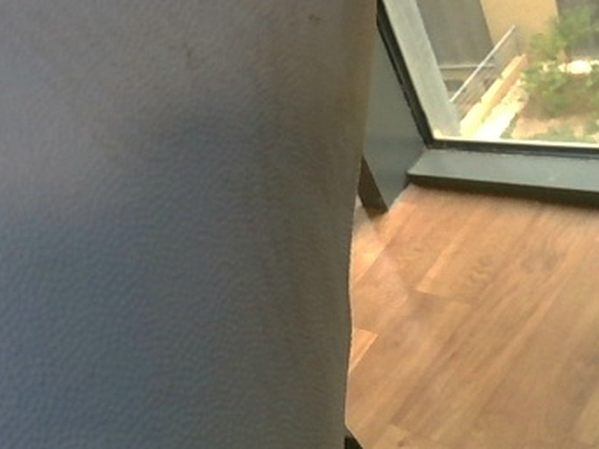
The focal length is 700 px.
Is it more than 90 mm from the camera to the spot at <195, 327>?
No.
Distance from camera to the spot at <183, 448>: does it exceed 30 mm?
Yes.
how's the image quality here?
Soft and a bit grainy, with daylight
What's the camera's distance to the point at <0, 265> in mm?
60
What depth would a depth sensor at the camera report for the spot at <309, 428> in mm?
70
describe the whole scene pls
This is an indoor view mostly blocked on the left by a grey surface with a leather-like grain and some darker marks. To the right there's a brown wood-look floor running up to a window with a dark frame. Through the glass you can see green plants, a railing and part of a building outside.
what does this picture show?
A large grey, leather-textured surface fills the left side up close, with a wood-look floor and a dark-framed window on the right.
